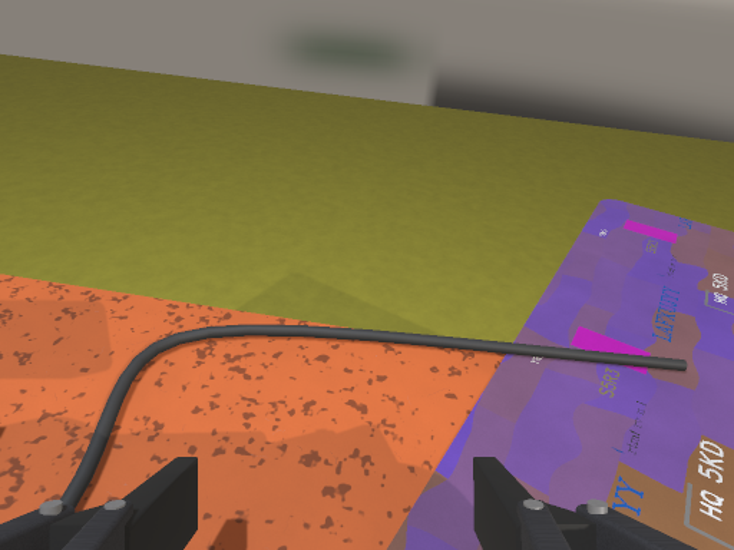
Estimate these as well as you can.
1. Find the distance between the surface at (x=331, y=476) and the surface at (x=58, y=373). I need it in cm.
14.1 cm
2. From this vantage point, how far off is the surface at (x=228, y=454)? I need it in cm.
21.1 cm
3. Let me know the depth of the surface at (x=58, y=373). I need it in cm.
24.1 cm
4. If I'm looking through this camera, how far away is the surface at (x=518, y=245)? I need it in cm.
234.8 cm
